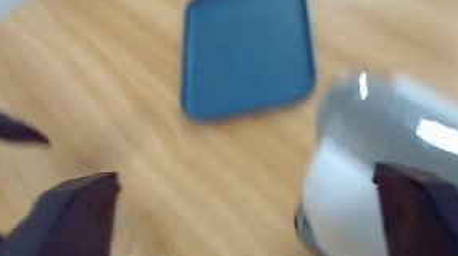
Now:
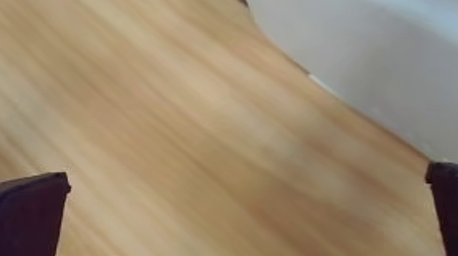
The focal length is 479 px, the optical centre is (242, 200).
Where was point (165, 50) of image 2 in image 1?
out of view
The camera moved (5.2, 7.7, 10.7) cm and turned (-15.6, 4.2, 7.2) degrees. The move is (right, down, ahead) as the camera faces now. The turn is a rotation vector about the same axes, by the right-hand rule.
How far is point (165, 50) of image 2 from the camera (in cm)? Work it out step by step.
Match in image 1: out of view, so can't triangulate
Estimated depth ≈ 35.4 cm
